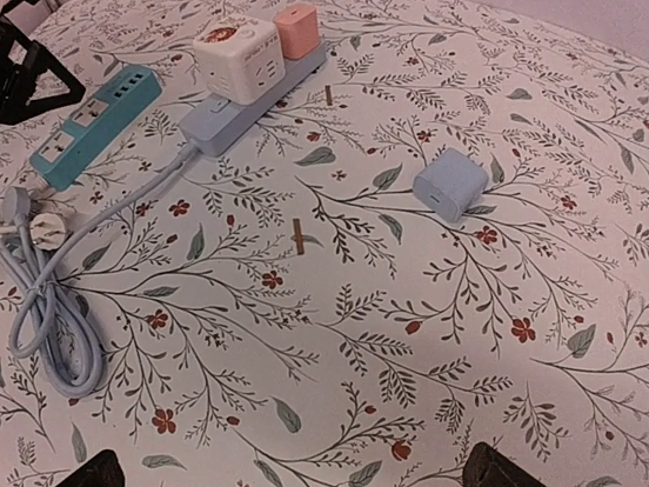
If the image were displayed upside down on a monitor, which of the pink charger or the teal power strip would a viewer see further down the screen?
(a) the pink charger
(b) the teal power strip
(a) the pink charger
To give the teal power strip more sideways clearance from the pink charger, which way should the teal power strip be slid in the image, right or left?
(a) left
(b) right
(a) left
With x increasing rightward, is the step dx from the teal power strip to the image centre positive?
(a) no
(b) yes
(b) yes
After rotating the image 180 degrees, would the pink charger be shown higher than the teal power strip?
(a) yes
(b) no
(b) no
